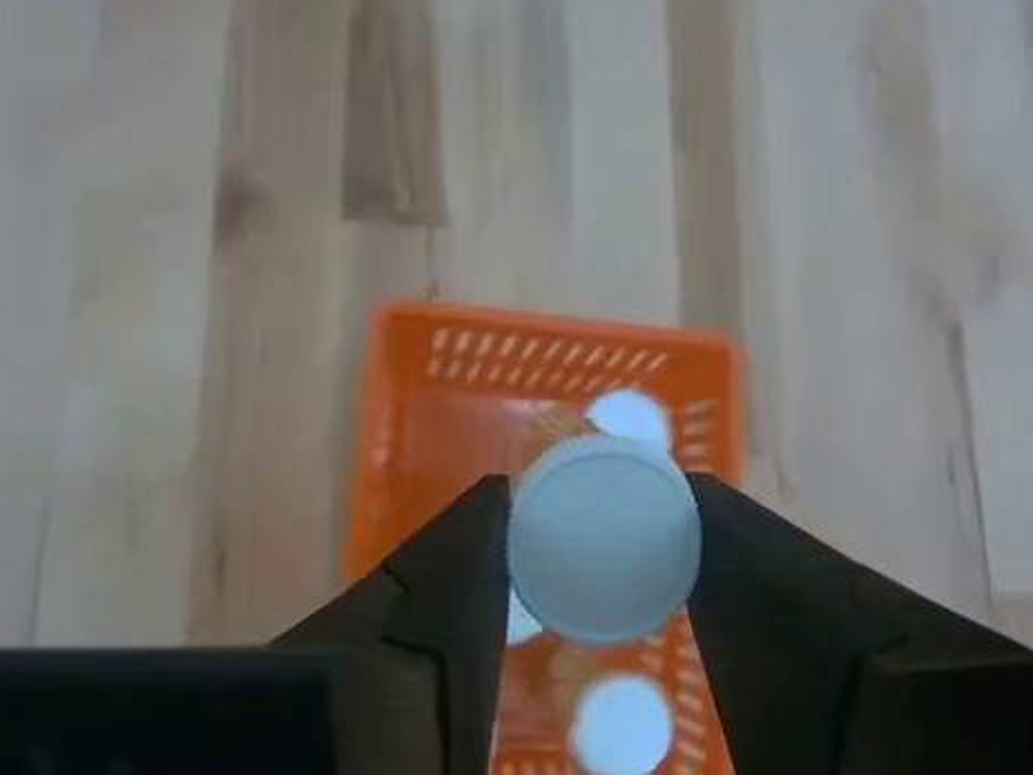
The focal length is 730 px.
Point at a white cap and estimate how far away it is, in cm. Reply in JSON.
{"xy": [605, 532], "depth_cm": 9.5}
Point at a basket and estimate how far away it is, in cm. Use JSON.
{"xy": [471, 365], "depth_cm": 24.2}
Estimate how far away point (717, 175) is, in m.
0.30
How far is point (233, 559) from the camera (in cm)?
23.8
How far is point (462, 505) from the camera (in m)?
0.09
